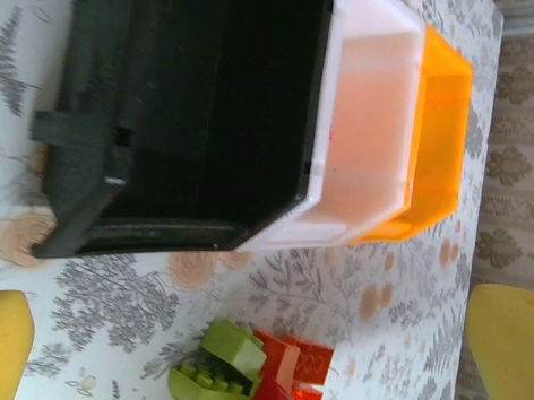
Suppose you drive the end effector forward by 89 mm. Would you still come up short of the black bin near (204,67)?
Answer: Yes.
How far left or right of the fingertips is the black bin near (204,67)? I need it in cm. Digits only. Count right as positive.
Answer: -2.5
